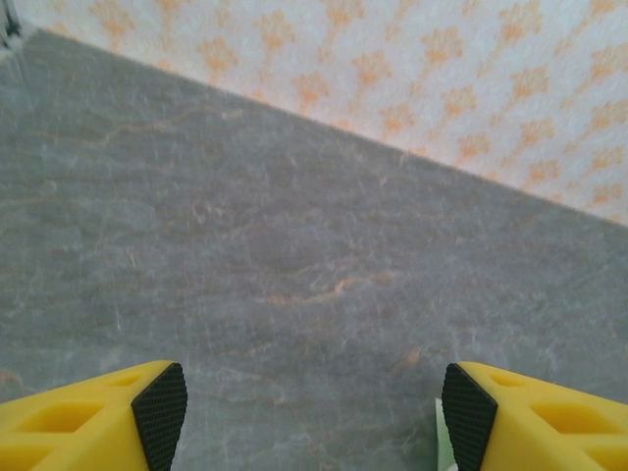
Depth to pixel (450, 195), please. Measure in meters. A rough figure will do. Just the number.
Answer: 0.61
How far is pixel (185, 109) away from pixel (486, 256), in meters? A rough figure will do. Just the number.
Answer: 0.47
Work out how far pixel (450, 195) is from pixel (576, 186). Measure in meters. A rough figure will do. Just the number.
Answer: 0.27
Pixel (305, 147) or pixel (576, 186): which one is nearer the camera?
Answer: pixel (305, 147)
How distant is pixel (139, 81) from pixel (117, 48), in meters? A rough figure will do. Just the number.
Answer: 0.07
